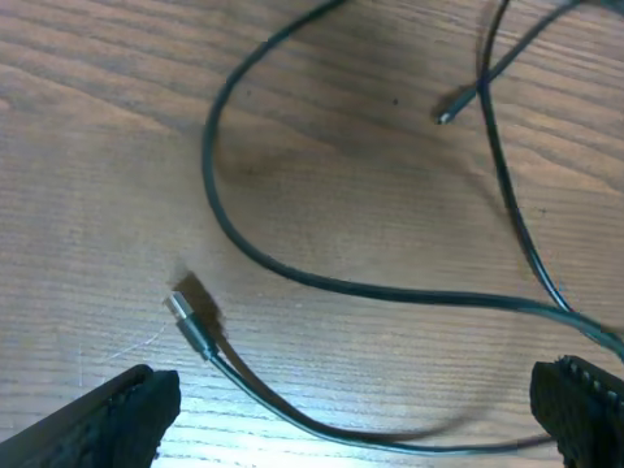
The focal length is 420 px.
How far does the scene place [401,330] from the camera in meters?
0.225

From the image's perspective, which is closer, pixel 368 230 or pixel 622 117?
pixel 368 230

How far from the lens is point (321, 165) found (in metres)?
0.229

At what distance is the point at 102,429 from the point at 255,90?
0.188 metres

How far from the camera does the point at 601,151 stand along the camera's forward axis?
0.811 ft

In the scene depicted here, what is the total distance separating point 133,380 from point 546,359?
0.749 ft

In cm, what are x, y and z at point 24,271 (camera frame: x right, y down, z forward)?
(-13.4, 1.7, 21.0)

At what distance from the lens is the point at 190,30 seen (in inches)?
8.99

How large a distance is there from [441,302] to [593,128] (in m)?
0.150

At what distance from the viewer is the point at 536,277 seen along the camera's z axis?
0.236 meters

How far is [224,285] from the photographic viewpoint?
0.717 ft

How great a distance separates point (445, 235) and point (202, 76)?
15.6 cm

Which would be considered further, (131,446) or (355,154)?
(355,154)

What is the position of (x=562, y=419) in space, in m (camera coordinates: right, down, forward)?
(0.054, 0.040, 0.086)

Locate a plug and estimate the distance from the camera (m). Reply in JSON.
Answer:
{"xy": [189, 319], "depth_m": 0.215}

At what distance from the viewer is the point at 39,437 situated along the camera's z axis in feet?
0.218

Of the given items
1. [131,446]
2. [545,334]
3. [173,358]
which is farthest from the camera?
[545,334]

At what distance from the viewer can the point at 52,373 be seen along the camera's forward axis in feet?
0.681
